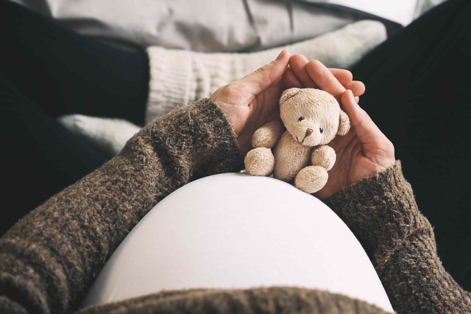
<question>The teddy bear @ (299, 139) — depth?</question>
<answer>~33.5 cm</answer>
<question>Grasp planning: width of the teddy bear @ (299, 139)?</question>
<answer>~7.1 cm</answer>
